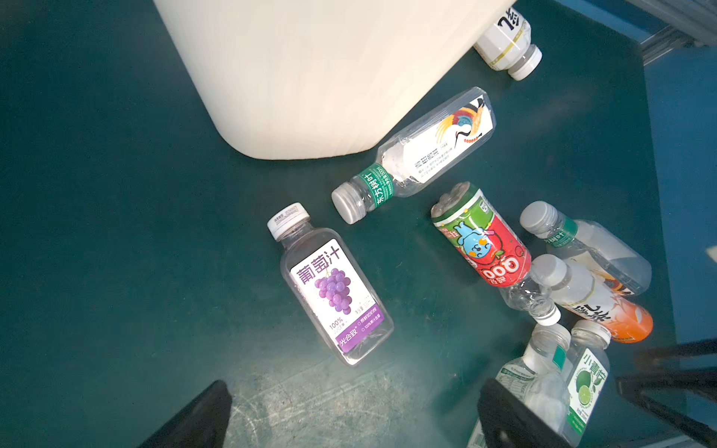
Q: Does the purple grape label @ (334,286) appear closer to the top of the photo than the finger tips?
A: yes
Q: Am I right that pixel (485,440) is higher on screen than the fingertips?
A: no
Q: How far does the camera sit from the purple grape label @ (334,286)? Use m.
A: about 0.241 metres
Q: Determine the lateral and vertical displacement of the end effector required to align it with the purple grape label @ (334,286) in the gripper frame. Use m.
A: 0.020 metres left, 0.062 metres down
